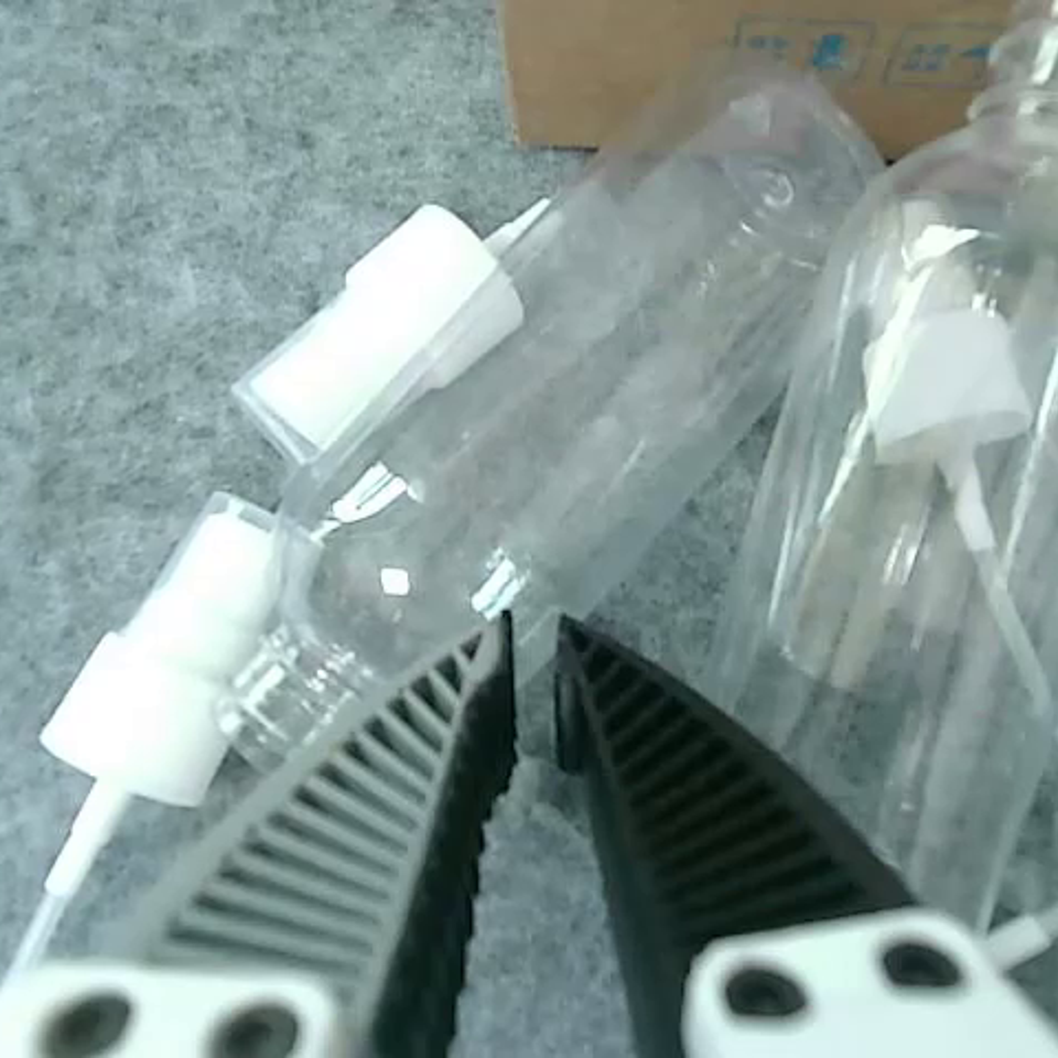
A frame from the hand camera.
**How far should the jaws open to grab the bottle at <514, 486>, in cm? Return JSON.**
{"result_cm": 4.7}

